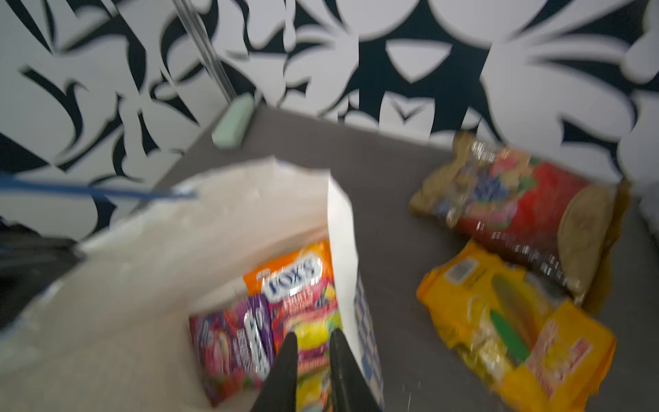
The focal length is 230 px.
1. At what distance from the camera does the yellow-orange packet seen at 517,331 appear in mm?
Roughly 275 mm
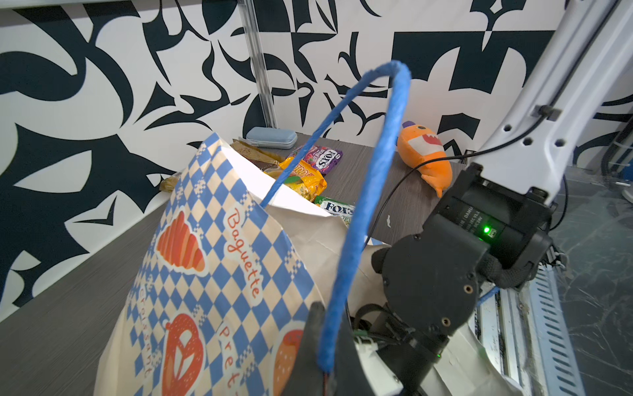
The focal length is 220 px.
2. At what distance from the camera does the paper bag seen at 212,256 appear in mm?
Roughly 157 mm
